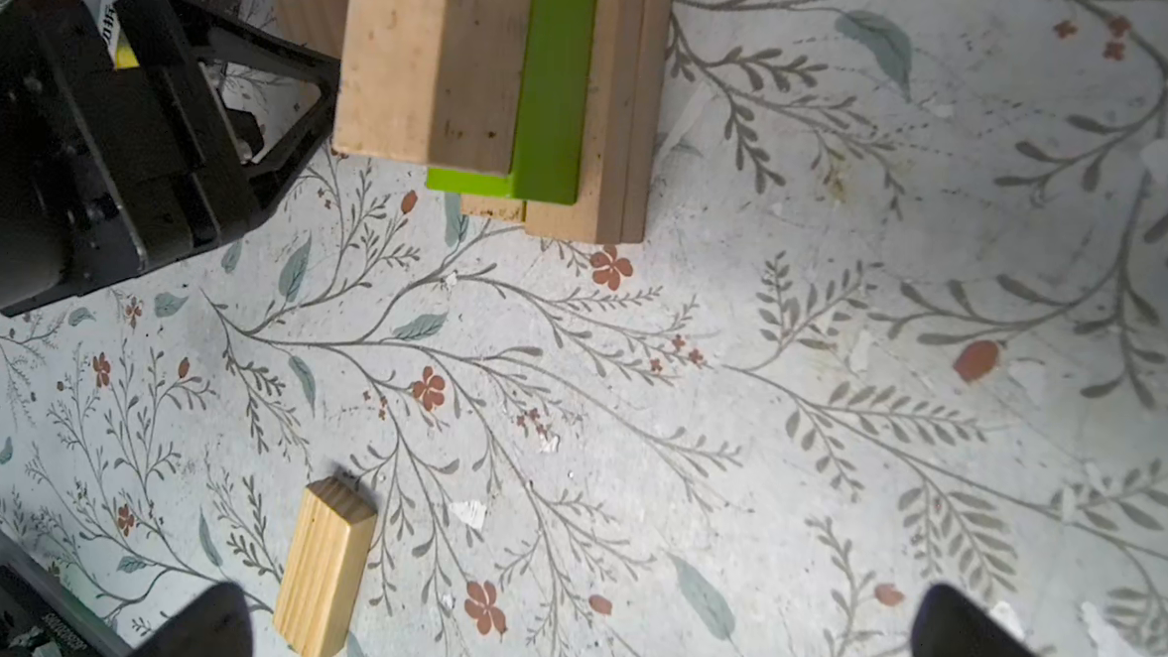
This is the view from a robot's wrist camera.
<question>If this were one lens of a stereo pair, which would show the smaller disparity between left and right images: the plain pale wood block located at [335, 524] or the green block located at [548, 144]?</question>
<answer>the plain pale wood block</answer>
<question>Exchanging the grooved pale wood block located at [593, 218] with the plain pale wood block located at [335, 524], does the plain pale wood block located at [335, 524] travel toward the image's left or right side?</question>
<answer>right</answer>
<question>If the plain pale wood block located at [335, 524] and the green block located at [548, 144] swapped places, which way would the green block located at [548, 144] have to move across the image, right or left?</question>
<answer>left</answer>
<question>If the plain pale wood block located at [335, 524] and the green block located at [548, 144] were towed in a line straight toward the camera, would the plain pale wood block located at [335, 524] be in front?</question>
<answer>no</answer>
<question>To crop the grooved pale wood block located at [593, 218] out of the photo while keeping the plain pale wood block located at [335, 524], which edge should you trim from: bottom or top?</question>
<answer>top</answer>
